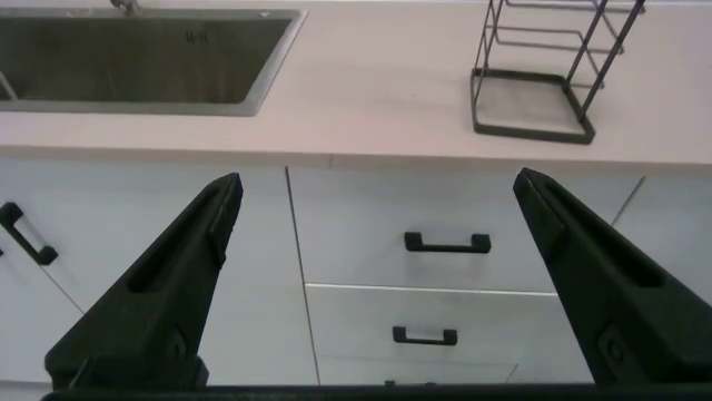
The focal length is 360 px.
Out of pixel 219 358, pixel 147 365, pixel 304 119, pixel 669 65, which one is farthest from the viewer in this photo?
pixel 219 358

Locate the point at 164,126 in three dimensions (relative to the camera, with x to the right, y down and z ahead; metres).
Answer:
(-0.188, -0.078, 0.357)

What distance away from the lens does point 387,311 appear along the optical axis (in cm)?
52.8

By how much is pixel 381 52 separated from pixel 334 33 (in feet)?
0.36

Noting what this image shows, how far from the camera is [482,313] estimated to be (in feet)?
1.73

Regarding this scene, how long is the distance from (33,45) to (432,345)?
90.8 cm

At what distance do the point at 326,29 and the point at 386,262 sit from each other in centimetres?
40.1

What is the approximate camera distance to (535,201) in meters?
0.12

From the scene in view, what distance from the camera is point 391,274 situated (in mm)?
471

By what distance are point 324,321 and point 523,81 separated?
0.43 metres

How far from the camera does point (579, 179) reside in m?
0.36

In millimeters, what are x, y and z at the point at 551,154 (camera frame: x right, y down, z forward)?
(177, -46, 325)

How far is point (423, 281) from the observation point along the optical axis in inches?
18.89

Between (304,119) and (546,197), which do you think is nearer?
(546,197)

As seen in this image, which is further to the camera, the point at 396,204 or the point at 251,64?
the point at 251,64

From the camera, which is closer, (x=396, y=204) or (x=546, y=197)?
(x=546, y=197)

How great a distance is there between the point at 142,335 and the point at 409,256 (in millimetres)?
397

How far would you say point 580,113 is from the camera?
14.42 inches

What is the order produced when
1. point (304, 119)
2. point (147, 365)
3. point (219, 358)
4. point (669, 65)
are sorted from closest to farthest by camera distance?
point (147, 365)
point (304, 119)
point (669, 65)
point (219, 358)

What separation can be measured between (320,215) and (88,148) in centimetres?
23.0

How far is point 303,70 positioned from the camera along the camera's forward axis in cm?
46.6

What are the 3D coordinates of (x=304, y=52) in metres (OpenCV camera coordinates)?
(-0.072, -0.217, 0.517)

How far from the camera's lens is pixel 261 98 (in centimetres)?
39.9
